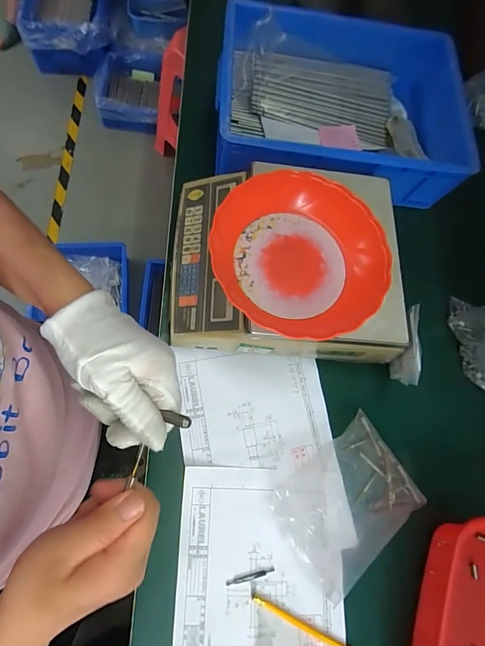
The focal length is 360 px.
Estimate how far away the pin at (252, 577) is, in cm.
44.8
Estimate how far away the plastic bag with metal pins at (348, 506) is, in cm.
48.2
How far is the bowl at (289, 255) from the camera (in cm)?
44.8
